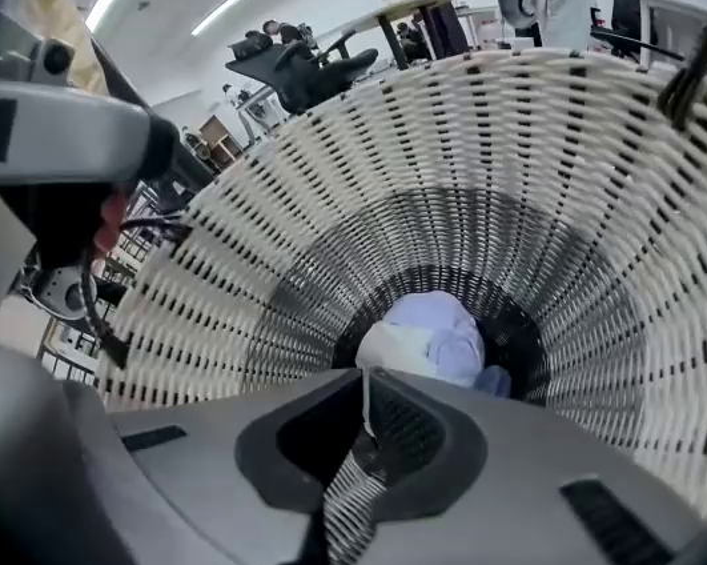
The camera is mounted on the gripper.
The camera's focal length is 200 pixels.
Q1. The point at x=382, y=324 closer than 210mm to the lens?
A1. no

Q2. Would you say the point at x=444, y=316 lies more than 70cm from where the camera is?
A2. no

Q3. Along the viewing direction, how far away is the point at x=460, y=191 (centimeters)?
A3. 19.7cm

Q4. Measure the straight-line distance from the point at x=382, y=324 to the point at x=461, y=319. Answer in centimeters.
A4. 14.3cm

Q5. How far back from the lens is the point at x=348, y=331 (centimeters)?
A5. 35.1cm

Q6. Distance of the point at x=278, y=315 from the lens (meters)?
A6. 0.246m

